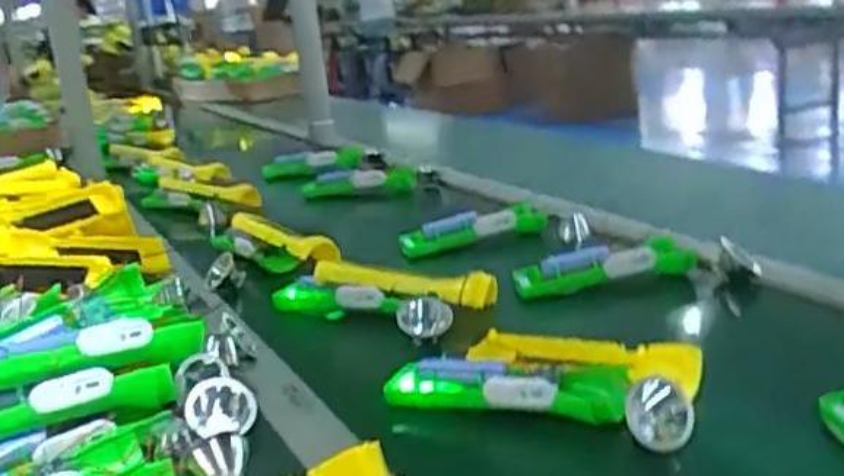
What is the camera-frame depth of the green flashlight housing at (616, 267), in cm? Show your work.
Edge pixels: (514, 282), (694, 251)
Actual span across the view: about 17.1 cm
Apparent span = sqrt((694 - 514)^2 + (282 - 251)^2) = 183 px
Focal length: about 880 px
Distance from the camera = focal length * actual span / apparent span = 880 * 17.1 / 183 = 82.2 cm
